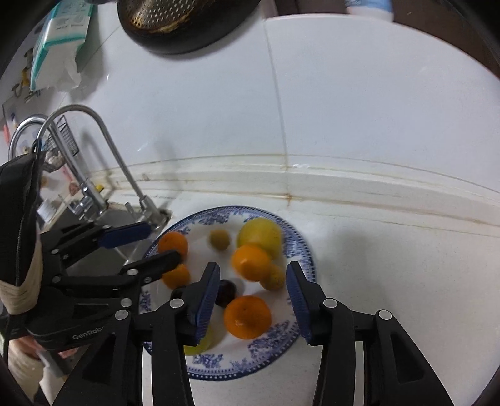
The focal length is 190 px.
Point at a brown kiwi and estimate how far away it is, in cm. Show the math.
Position in the image: (219, 239)
Endpoints: (208, 240), (230, 240)
Span in pixels = 230 - 208 = 22 px
True span ≈ 2.7 cm
Depth = focal length * true span / span in pixels = 190 * 2.7 / 22 = 23.3 cm
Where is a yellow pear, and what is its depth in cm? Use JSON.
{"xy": [260, 234], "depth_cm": 18.0}
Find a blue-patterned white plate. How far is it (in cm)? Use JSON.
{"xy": [281, 347], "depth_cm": 12.9}
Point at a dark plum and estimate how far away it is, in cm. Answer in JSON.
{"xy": [226, 292], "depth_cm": 16.9}
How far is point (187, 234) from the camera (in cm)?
24.9
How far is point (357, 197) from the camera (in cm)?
23.5
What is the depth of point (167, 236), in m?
0.215
